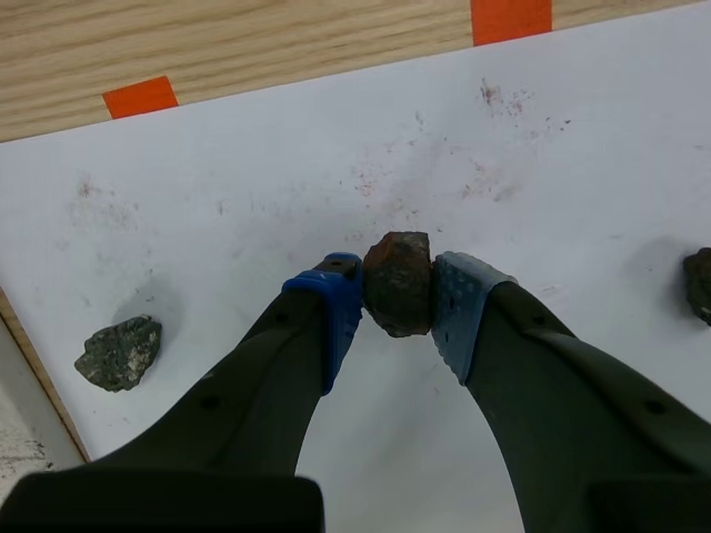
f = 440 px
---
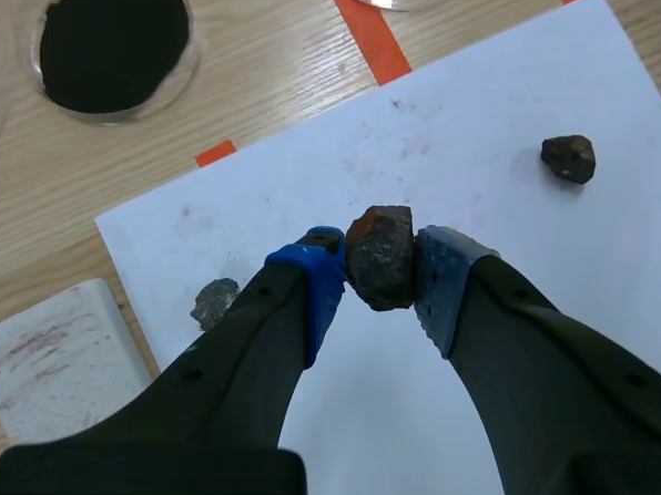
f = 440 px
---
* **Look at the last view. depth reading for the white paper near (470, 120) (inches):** 9.0
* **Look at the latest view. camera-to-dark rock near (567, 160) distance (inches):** 8.3
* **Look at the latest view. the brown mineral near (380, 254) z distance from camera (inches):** 5.2
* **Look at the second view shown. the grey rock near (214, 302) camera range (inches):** 7.6
